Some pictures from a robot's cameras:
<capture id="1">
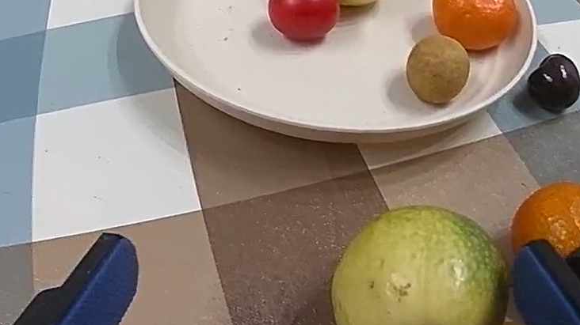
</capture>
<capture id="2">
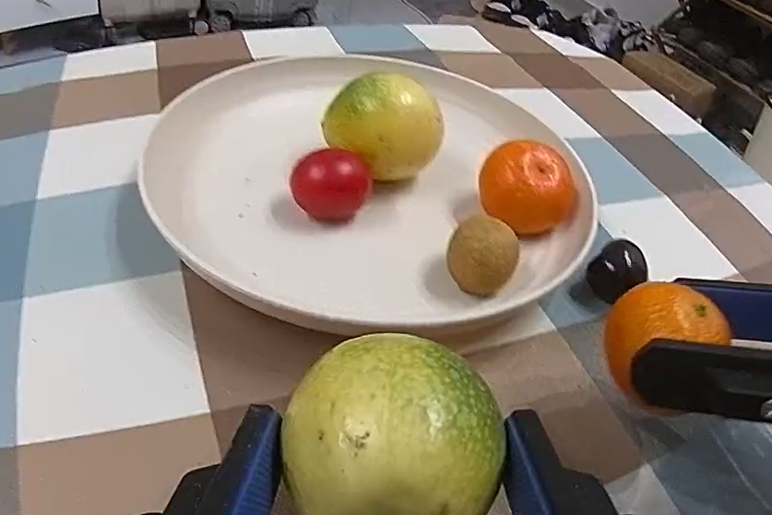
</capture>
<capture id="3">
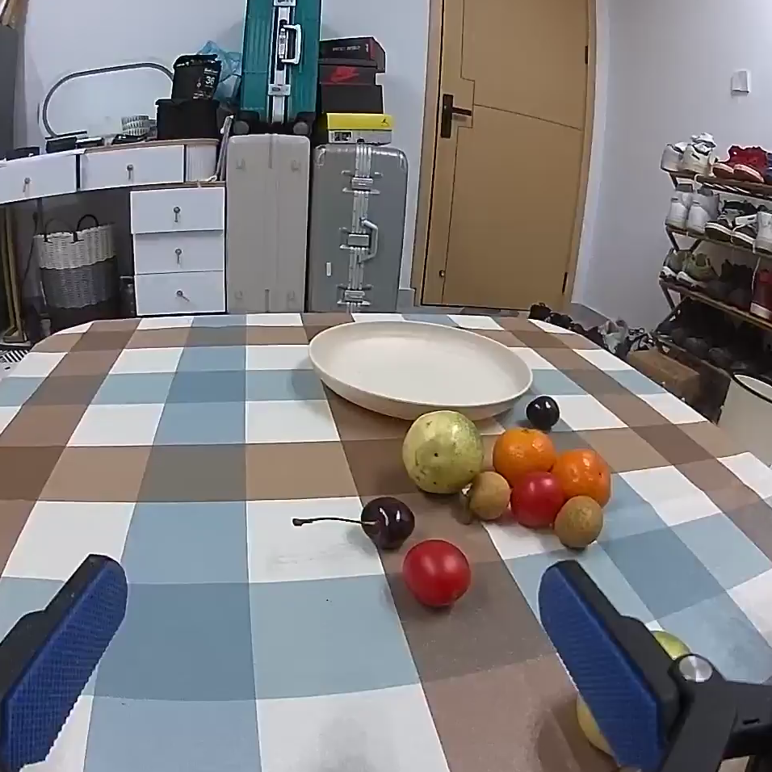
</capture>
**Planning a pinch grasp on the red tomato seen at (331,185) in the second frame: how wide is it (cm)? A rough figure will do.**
About 3 centimeters

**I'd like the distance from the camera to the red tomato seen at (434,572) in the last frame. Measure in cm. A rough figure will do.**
About 21 centimeters

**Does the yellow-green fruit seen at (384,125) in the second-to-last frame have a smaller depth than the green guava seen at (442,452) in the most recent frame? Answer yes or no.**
Yes

